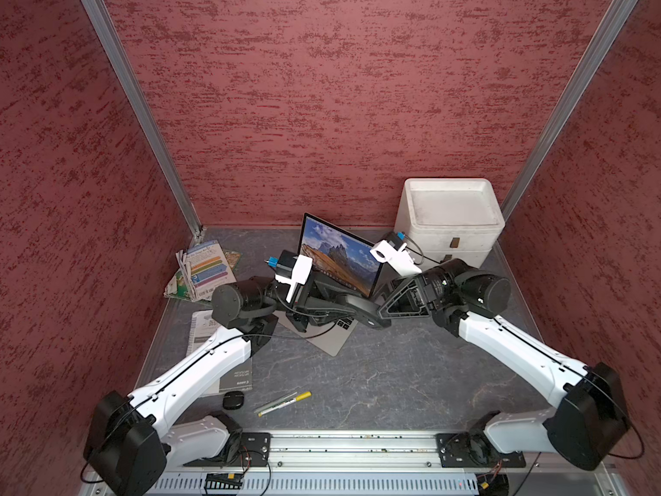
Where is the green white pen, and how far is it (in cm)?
(284, 398), 81.9 cm
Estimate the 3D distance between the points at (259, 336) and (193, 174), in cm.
77.1
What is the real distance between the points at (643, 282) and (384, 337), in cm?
61.1
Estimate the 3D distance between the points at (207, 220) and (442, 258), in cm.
89.7
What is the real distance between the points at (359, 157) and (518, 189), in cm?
57.3
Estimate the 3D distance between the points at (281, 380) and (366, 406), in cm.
23.9
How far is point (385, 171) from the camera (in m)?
1.067
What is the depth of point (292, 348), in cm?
92.1
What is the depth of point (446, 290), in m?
0.537
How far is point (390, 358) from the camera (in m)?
0.902
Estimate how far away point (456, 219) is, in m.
0.931
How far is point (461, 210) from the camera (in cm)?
95.5
